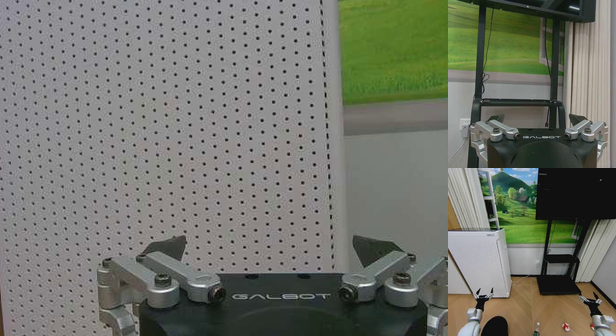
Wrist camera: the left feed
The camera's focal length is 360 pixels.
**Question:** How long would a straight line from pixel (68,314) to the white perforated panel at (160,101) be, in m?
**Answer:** 0.362 meters or so.

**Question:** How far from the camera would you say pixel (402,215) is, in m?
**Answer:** About 0.968 meters from the camera.

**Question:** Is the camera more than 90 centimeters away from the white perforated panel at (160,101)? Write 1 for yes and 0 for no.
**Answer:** 0

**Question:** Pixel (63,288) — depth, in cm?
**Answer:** The camera is 57.9 centimeters from pixel (63,288).

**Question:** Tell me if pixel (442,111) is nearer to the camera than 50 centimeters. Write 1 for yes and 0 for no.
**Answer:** 0

